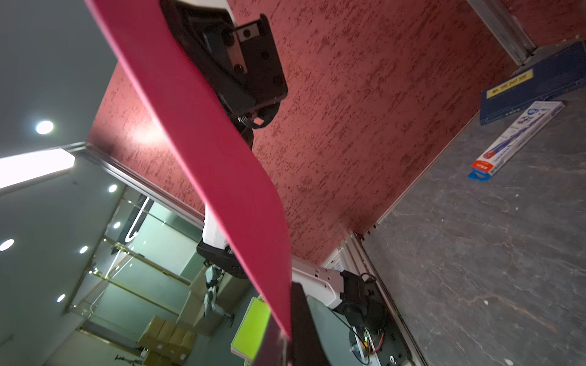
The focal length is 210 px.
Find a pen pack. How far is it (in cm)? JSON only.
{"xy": [515, 136], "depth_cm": 46.4}
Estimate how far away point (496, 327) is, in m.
0.34
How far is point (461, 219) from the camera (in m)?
0.48
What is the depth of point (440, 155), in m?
0.69
